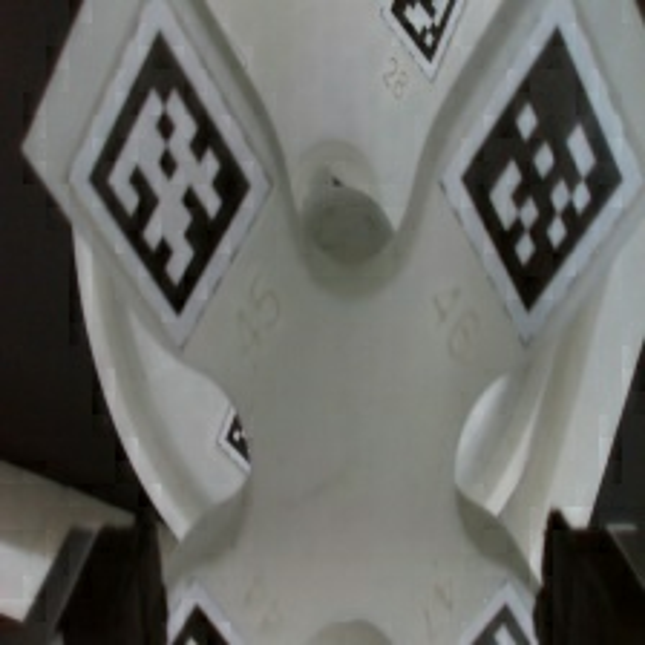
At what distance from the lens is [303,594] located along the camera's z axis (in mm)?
93

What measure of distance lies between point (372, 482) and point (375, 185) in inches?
4.40

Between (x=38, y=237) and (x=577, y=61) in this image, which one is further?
(x=38, y=237)

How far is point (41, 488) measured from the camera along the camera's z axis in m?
0.21

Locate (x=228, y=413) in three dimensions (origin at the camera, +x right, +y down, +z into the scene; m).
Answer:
(-0.045, 0.025, 0.208)

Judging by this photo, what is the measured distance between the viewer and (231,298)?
8.5 cm

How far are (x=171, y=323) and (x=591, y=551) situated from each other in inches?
3.00

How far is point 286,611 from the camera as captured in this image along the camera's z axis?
3.59 inches

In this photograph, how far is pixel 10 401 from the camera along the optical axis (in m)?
0.21

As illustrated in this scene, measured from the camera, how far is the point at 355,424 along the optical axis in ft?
0.29

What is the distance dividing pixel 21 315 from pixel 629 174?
222 millimetres

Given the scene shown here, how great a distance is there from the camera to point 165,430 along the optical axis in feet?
0.68

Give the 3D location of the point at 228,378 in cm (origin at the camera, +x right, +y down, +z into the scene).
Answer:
(-1.9, 0.7, 8.8)

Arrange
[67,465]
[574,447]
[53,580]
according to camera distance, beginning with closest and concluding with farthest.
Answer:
1. [53,580]
2. [574,447]
3. [67,465]

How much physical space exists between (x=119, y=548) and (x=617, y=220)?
0.09 meters

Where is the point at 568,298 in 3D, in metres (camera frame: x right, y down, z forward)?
(0.044, -0.002, 0.083)

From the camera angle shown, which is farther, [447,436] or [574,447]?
[574,447]

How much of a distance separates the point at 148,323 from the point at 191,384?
12.3 cm

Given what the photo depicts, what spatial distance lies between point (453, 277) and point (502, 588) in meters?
0.04

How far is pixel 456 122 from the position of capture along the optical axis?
0.08 meters

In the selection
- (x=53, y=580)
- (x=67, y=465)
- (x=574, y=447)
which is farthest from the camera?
(x=67, y=465)

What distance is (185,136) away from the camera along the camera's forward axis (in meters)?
0.08

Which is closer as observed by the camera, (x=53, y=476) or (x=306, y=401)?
(x=306, y=401)
